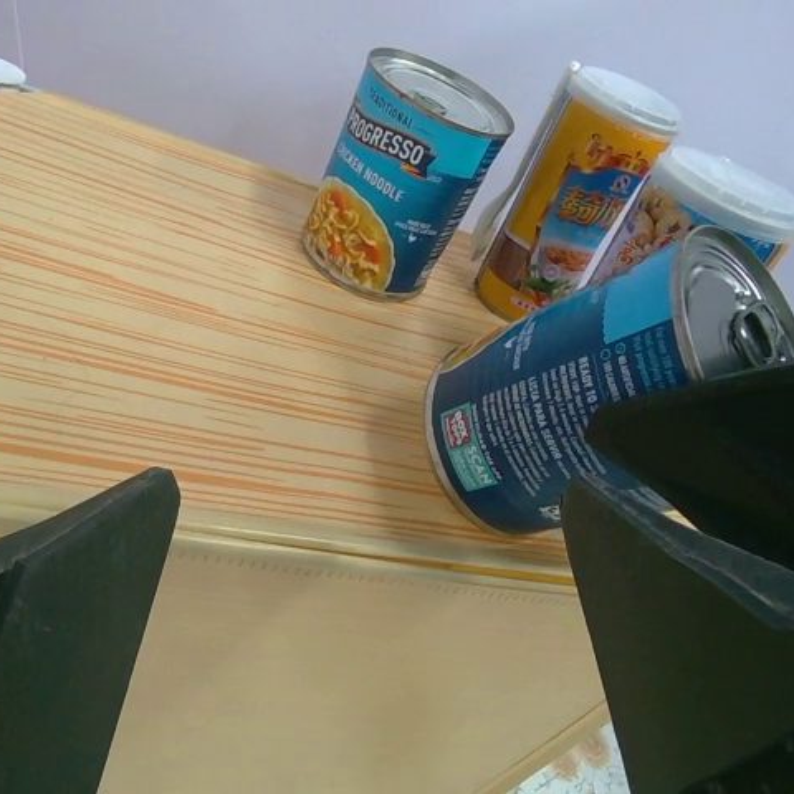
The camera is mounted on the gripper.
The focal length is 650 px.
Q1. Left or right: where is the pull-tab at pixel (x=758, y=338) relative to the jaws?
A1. Right.

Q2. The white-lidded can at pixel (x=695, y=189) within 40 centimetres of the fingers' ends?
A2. Yes.

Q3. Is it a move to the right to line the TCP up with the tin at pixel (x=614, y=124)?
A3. Yes.

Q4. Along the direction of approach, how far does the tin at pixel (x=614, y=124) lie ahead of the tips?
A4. Approx. 241 millimetres.

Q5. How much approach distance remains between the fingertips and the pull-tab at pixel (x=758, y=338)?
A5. Approx. 52 millimetres.

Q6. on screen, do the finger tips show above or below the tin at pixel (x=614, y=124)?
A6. Below.

